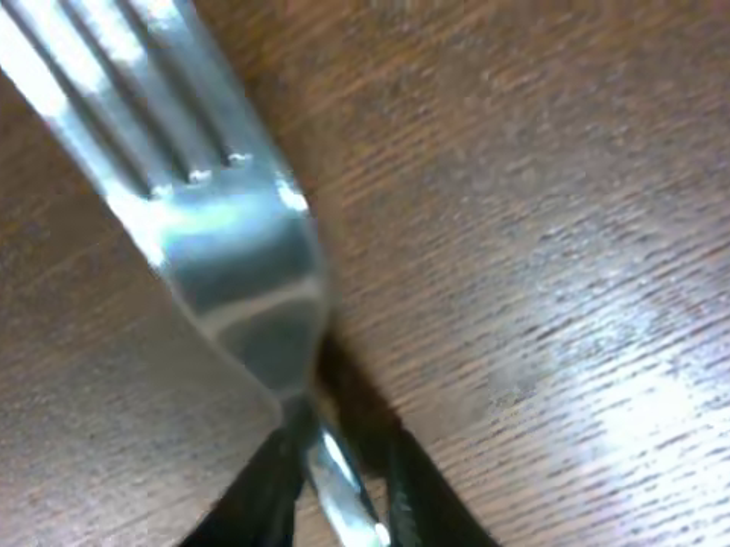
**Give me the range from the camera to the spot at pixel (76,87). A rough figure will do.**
Maybe 71mm.

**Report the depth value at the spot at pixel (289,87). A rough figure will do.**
75mm from the camera.

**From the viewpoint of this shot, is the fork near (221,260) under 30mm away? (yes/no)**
no

